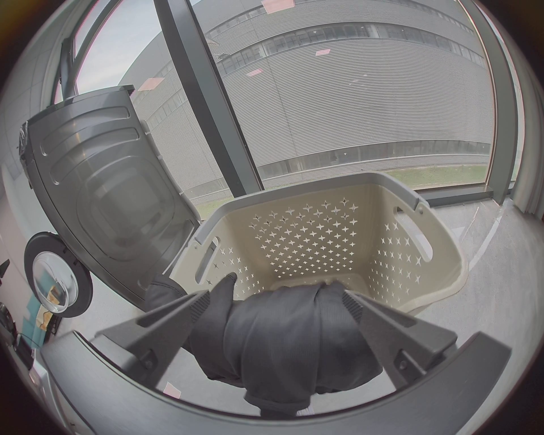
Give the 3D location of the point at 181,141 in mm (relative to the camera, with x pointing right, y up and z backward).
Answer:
(-481, 404, -649)

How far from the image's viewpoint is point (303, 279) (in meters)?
0.472

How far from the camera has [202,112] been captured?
421 mm

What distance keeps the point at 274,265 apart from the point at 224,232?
0.197 metres

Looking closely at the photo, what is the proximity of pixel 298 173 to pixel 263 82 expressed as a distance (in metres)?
0.412

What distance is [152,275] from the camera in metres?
0.353

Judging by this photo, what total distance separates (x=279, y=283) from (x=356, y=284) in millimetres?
259

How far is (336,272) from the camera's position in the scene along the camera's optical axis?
0.420 meters

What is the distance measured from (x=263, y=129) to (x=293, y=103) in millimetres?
163

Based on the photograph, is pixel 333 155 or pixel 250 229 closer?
pixel 250 229

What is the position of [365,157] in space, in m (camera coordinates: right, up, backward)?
(0.403, 0.259, -0.544)

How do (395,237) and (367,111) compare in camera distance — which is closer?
(395,237)

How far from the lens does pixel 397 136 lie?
445mm

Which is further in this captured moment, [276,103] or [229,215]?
[276,103]

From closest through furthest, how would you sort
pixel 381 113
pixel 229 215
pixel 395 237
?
pixel 395 237
pixel 229 215
pixel 381 113

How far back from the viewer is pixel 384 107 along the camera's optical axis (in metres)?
0.394

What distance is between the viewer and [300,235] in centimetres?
35.6

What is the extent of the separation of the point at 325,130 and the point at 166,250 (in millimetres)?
731

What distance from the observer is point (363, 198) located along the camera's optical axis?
26.6cm

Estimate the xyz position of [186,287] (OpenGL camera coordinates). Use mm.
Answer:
(-146, -118, -214)

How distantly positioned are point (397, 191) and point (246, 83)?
2.061 feet

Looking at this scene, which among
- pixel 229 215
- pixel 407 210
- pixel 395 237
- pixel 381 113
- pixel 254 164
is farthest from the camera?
pixel 254 164

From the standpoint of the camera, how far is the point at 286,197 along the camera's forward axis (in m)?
0.306
